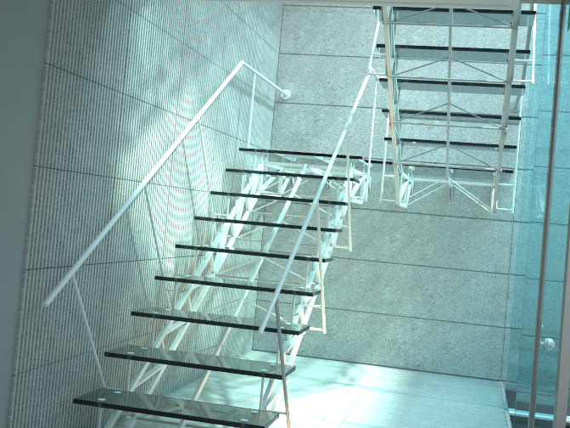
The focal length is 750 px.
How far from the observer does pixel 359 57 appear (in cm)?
599

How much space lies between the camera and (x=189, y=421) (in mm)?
3965

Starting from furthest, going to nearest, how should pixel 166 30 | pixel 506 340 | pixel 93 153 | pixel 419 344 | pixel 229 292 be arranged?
1. pixel 419 344
2. pixel 229 292
3. pixel 506 340
4. pixel 166 30
5. pixel 93 153

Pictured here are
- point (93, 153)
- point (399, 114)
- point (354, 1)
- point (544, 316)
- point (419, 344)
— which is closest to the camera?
point (544, 316)

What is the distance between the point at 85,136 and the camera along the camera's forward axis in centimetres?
331

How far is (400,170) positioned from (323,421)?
170 centimetres

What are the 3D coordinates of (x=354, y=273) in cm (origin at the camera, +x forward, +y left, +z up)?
(594, -56, -47)

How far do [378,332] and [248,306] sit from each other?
3.40 feet

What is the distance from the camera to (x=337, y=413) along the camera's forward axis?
14.2 feet

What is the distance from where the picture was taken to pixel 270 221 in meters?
6.13

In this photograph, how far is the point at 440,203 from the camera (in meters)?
5.79

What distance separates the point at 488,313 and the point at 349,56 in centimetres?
230

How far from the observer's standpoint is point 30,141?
9.68 feet

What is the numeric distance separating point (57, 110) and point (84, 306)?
909 millimetres

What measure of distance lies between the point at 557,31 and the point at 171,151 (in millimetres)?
1998

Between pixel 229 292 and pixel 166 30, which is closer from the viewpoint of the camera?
pixel 166 30

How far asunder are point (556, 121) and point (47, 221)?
204 centimetres

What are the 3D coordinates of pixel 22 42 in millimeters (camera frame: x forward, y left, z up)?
(2836, 974, 640)

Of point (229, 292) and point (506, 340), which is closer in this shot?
point (506, 340)

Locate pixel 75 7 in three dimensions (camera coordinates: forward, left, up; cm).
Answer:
(314, 86, 86)

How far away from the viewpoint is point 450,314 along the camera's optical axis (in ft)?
18.9

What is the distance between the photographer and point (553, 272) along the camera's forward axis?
249cm

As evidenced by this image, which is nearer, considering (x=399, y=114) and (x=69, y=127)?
(x=69, y=127)
